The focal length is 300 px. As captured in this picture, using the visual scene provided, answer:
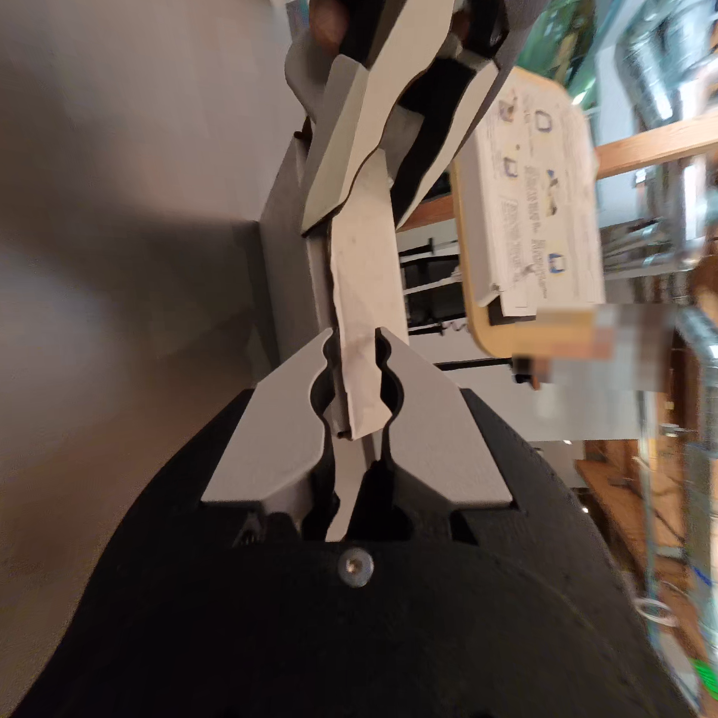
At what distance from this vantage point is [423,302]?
7.108 feet

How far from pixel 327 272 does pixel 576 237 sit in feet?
1.369

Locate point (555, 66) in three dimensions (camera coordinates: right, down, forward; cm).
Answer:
(232.0, -345.7, 356.4)

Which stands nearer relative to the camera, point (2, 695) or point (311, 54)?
point (2, 695)

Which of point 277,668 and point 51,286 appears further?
point 51,286

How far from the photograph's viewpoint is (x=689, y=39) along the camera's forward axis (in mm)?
2232

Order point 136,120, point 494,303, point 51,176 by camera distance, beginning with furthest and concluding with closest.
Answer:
point 494,303
point 136,120
point 51,176

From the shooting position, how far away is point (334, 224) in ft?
0.459

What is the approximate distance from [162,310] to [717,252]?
4.193m

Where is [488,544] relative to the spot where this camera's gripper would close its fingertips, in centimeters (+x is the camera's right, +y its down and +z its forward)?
(2.4, 4.9, -9.6)

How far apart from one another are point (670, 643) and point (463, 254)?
6.648 meters

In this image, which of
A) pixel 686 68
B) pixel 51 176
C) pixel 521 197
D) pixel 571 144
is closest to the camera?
pixel 51 176

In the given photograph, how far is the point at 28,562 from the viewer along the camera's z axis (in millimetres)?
98

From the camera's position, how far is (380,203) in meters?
0.161

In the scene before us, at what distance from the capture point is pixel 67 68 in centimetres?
12.5

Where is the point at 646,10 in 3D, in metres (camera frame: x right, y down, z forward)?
(2.156, -2.614, 2.260)

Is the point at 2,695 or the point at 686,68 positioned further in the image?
the point at 686,68

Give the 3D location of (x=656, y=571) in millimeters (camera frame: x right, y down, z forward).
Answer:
(4033, 2882, 4083)

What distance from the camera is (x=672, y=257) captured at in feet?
7.723

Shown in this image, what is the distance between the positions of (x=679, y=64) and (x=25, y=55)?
4.005m

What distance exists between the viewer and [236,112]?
0.750 ft

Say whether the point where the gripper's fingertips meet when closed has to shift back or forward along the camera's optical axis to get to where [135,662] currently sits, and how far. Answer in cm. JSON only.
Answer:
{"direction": "back", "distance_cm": 11.3}

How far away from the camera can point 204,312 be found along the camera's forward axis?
17.7cm

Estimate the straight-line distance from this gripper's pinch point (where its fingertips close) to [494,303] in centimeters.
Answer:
23.7

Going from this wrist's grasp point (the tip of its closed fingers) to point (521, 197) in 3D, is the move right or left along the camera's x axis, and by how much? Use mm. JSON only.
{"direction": "right", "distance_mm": 193}

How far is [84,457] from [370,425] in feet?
0.378

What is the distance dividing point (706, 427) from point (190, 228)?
12.546ft
